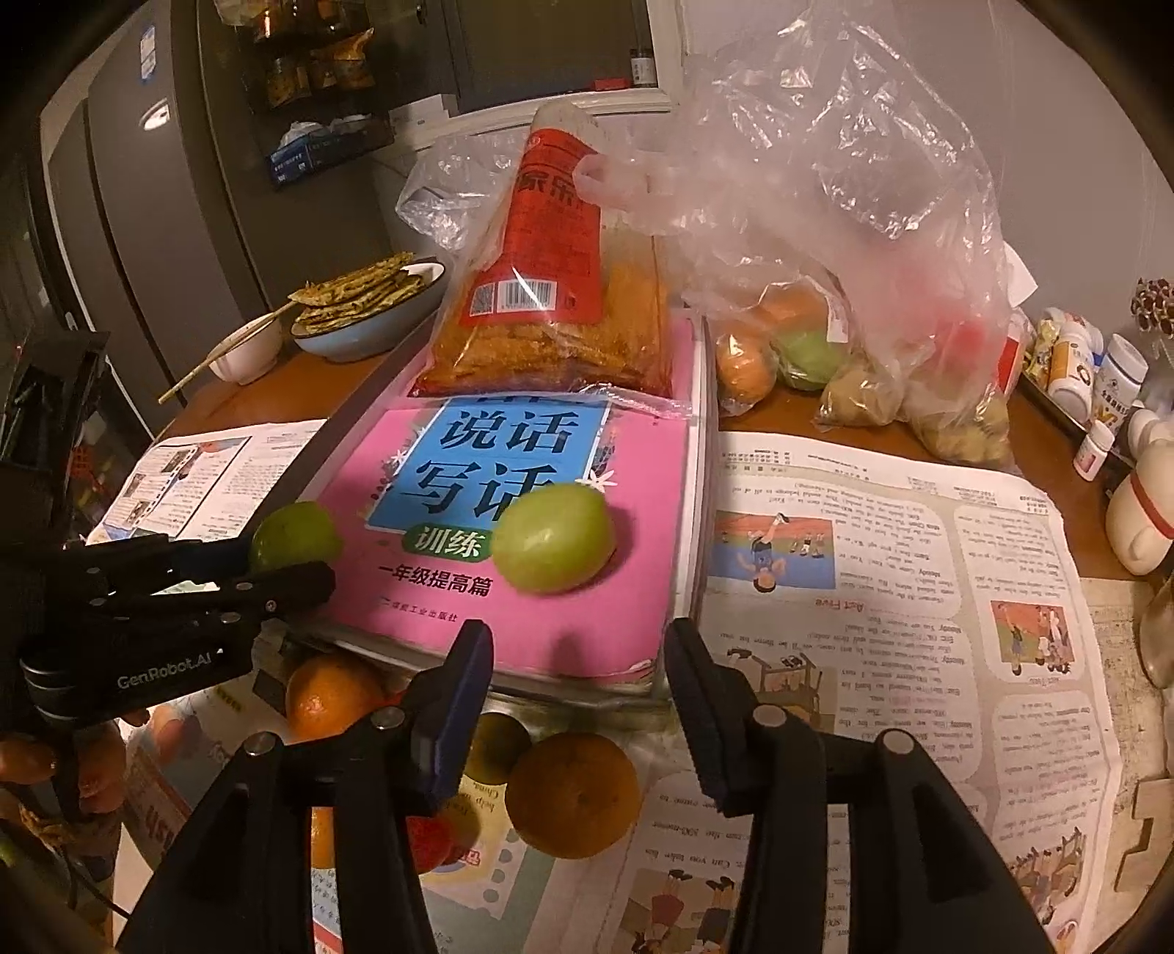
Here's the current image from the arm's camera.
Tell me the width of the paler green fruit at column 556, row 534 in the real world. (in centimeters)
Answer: 4.7 centimeters
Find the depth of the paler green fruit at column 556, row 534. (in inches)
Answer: 6.3 inches
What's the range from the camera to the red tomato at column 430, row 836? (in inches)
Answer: 4.4 inches
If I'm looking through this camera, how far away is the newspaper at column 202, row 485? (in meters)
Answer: 0.297 meters
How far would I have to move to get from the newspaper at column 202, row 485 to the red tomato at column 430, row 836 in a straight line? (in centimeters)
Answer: 36.9 centimeters
